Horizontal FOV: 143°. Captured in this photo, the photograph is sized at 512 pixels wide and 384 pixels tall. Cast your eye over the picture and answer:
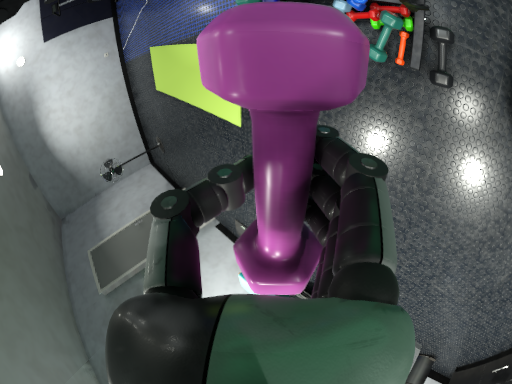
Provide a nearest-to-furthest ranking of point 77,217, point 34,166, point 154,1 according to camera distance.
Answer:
point 154,1
point 34,166
point 77,217

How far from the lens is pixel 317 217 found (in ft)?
0.38

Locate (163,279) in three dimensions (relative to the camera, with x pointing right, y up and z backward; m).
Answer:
(-0.032, -0.030, -0.062)

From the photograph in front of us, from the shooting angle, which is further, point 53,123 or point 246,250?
point 53,123

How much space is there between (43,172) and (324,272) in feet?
16.01

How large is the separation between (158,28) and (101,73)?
222.0cm

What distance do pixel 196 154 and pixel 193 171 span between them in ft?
1.39

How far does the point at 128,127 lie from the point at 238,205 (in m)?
4.62

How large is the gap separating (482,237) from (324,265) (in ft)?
3.81

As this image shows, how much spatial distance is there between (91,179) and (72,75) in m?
2.21

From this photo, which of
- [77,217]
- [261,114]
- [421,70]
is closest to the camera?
[261,114]

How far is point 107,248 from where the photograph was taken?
246.9 centimetres

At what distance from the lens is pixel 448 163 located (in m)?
0.58

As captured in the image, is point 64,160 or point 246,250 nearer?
point 246,250

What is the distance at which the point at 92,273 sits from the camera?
2227 mm

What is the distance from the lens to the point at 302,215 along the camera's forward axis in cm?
11.3

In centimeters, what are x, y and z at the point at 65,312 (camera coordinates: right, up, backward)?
(-251.7, -159.2, -152.1)

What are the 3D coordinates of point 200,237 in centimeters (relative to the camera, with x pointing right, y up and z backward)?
(-78.1, -64.0, -276.8)

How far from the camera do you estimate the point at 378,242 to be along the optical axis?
0.04 metres

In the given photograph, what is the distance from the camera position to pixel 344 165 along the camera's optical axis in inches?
3.10

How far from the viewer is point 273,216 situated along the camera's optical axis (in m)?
0.11

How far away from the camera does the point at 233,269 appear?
93.53 inches

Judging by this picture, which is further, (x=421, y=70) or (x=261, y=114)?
(x=421, y=70)
